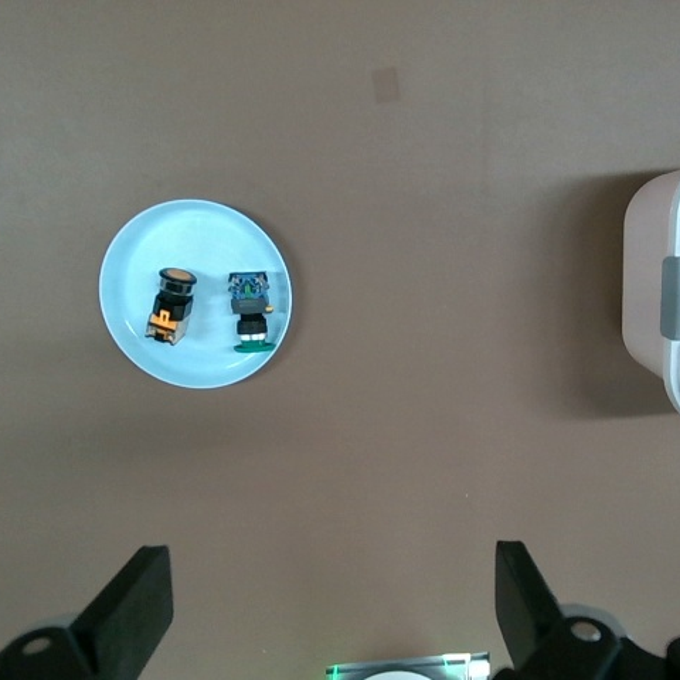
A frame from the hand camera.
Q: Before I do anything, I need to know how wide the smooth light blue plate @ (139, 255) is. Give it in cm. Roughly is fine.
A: Maybe 19 cm.
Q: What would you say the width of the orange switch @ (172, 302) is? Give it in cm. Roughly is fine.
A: I'd say 3 cm.
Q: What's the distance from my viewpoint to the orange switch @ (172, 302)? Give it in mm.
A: Close to 514 mm.
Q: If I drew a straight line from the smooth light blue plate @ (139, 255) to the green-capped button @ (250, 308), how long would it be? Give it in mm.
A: Approximately 125 mm.
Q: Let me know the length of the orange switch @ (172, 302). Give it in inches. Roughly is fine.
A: It's about 3 in long.
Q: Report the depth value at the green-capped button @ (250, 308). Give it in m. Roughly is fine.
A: Roughly 0.52 m.
